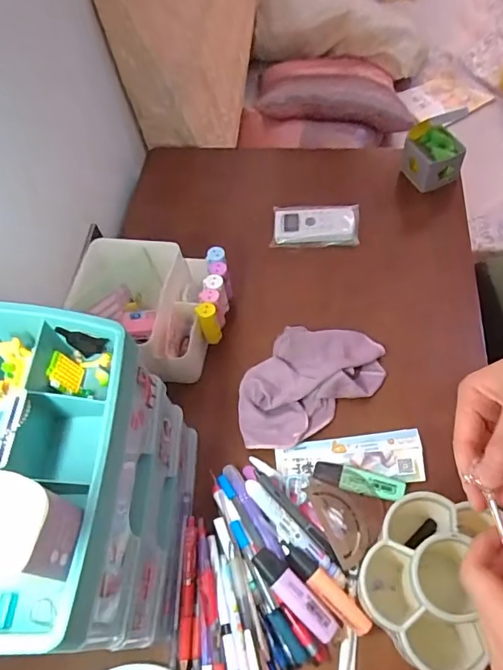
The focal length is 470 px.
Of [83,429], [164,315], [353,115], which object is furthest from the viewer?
[353,115]

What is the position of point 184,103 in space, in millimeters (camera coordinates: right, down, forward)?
(-113, -414, 919)

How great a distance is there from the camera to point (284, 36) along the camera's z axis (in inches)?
64.38

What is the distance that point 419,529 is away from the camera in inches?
18.19

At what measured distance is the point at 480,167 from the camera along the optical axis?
4.303ft

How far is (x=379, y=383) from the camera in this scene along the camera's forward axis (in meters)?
0.570

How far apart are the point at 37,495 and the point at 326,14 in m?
1.800

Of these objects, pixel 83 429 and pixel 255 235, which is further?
pixel 255 235

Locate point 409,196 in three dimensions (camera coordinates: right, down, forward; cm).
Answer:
(27.2, -23.3, 79.6)

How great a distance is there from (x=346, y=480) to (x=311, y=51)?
1633mm

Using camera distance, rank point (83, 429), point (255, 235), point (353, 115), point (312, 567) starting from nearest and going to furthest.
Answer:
1. point (83, 429)
2. point (312, 567)
3. point (255, 235)
4. point (353, 115)

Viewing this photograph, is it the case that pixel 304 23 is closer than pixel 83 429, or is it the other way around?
pixel 83 429

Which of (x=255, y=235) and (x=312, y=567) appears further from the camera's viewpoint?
(x=255, y=235)

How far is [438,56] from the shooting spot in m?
1.765

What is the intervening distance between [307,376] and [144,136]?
1.788 feet

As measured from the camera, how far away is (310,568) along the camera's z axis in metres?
0.443

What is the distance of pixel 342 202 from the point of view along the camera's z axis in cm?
78.2

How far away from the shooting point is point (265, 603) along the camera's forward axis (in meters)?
0.429

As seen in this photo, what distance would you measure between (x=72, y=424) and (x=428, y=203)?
2.212 feet

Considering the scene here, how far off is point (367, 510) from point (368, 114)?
1.132 metres

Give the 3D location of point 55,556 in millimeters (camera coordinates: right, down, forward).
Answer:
(-117, 135, 285)

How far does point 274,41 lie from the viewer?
1.633 metres

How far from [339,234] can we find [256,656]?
0.562 meters
